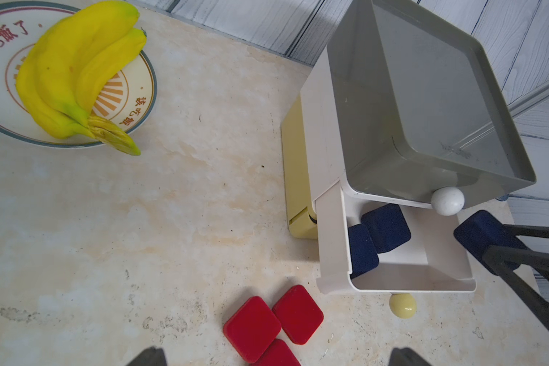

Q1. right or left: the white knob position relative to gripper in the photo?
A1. right

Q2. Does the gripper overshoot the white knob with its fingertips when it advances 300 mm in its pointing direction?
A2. Yes

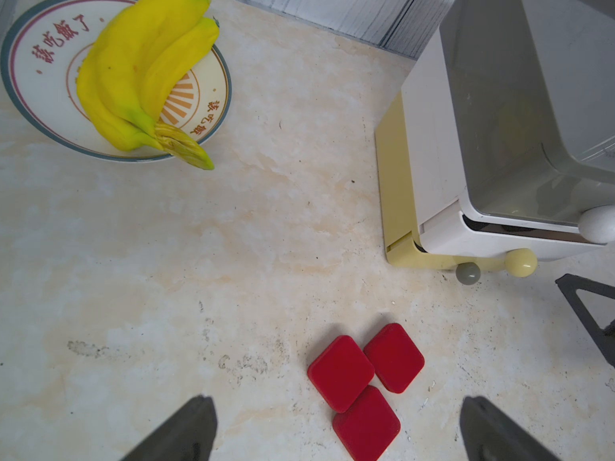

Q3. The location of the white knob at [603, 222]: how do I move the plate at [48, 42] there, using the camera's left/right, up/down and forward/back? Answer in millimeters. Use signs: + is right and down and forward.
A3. 494, 178, -68

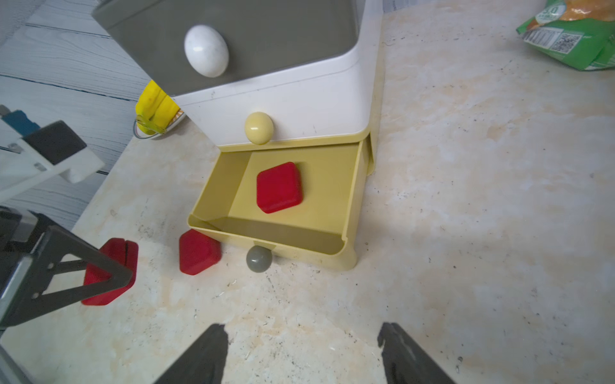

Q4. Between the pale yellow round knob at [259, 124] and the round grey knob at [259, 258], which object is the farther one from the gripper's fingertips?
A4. pale yellow round knob

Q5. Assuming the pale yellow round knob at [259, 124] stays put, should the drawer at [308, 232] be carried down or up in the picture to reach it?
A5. up

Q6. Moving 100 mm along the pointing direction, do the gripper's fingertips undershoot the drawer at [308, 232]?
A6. Yes

